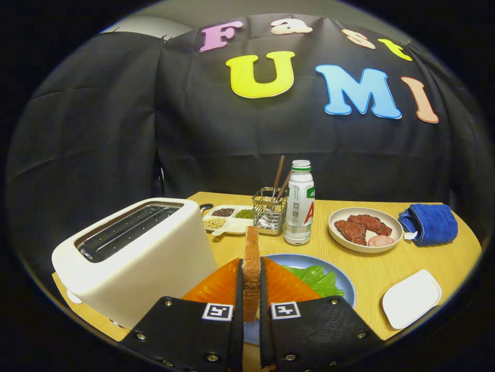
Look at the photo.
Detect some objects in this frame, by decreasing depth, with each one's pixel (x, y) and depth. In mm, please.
1. white bowl: [345, 213]; 437 mm
2. white divided tray: [233, 225]; 432 mm
3. metal wire basket: [269, 215]; 408 mm
4. brown meat piece: [371, 223]; 358 mm
5. brown meat piece: [355, 233]; 328 mm
6. white bottle: [301, 192]; 316 mm
7. white plastic lid: [298, 165]; 314 mm
8. blue plate: [300, 259]; 275 mm
9. green lettuce leaf: [314, 276]; 227 mm

